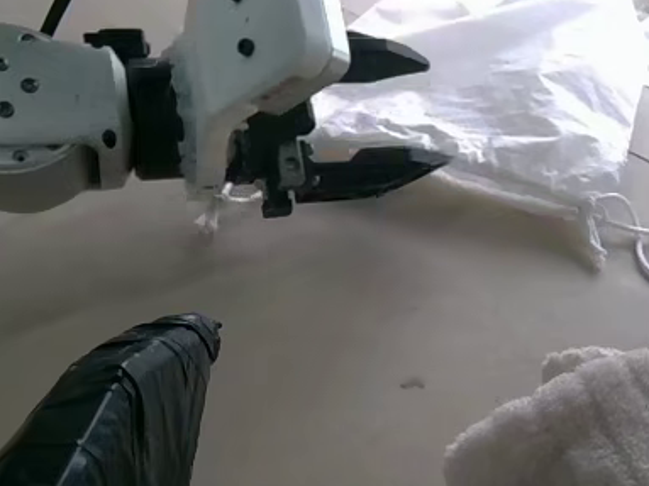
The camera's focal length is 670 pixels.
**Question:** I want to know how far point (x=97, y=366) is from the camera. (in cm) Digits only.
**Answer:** 7.6

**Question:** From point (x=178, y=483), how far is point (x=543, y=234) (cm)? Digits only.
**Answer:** 25.4

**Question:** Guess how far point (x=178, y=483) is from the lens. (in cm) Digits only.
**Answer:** 8.5

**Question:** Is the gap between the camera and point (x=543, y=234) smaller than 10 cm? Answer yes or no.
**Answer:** no

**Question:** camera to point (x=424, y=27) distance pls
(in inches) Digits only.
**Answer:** 16.1

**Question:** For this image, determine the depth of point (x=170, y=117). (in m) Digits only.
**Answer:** 0.249

